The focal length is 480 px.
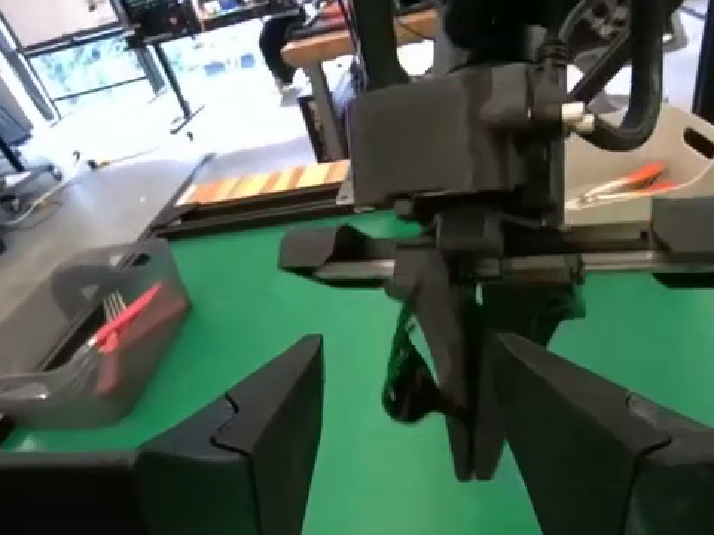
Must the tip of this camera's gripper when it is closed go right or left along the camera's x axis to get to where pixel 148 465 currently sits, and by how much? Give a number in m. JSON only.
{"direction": "left", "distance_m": 0.028}

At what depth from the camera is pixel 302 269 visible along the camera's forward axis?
0.689 ft

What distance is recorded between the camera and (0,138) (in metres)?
3.705

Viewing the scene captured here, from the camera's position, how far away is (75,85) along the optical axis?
14.282ft

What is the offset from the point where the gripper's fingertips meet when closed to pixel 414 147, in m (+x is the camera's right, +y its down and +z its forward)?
(0.005, -0.055, 0.033)

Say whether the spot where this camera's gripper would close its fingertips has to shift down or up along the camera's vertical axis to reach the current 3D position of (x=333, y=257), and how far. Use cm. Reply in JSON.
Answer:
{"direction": "up", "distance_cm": 2.4}

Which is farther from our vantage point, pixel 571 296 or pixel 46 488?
pixel 571 296

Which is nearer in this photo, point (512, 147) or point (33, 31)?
point (512, 147)

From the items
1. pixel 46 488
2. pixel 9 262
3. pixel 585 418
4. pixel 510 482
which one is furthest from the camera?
pixel 9 262

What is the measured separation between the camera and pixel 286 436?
0.073 meters

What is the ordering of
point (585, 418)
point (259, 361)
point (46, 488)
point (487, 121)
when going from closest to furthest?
point (46, 488)
point (585, 418)
point (487, 121)
point (259, 361)

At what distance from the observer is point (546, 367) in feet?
0.280

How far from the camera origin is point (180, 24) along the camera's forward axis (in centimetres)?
371.2

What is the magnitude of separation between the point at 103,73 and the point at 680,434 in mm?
5097

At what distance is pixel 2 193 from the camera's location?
3437 millimetres

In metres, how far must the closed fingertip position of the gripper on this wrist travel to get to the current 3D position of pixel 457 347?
0.073

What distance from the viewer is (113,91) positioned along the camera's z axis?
436.0cm

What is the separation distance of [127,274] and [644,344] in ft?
1.751

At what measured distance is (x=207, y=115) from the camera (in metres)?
4.243

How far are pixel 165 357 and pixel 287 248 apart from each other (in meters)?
0.345

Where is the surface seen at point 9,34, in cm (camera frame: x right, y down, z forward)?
(-297.1, -199.0, 414.6)

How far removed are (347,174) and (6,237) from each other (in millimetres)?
3409

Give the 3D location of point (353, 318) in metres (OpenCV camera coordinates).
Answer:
(-0.004, 0.051, 0.478)

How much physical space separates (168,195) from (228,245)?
271.0 centimetres

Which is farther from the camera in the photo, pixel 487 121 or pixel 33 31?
pixel 33 31

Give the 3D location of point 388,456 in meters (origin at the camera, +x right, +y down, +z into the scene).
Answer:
(0.023, 0.137, 0.346)

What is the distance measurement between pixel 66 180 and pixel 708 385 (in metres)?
4.369
